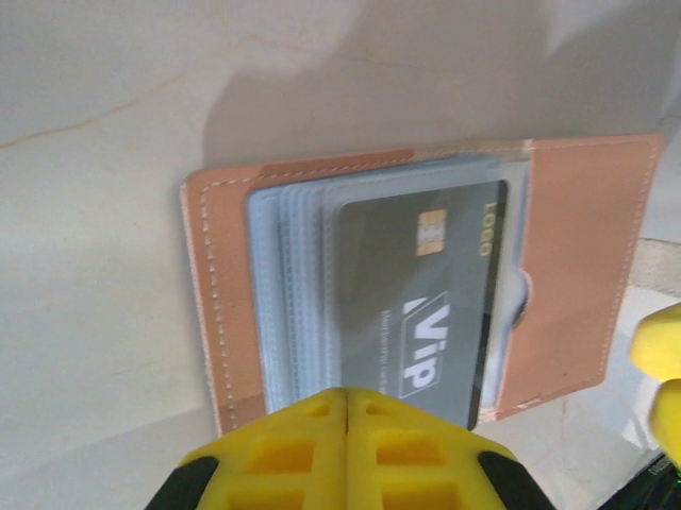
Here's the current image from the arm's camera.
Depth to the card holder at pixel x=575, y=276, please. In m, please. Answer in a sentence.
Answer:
The estimated depth of the card holder at pixel x=575, y=276 from the camera is 0.151 m.
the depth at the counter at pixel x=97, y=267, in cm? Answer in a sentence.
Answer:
The distance from the camera to the counter at pixel x=97, y=267 is 7.8 cm.
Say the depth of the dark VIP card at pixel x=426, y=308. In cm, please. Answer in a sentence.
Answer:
The depth of the dark VIP card at pixel x=426, y=308 is 11.1 cm.
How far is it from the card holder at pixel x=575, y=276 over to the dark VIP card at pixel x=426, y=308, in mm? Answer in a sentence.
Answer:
Measured point to point, the card holder at pixel x=575, y=276 and the dark VIP card at pixel x=426, y=308 are 75 mm apart.
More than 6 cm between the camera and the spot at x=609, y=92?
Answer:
Yes.
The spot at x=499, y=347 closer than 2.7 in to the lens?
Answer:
No.
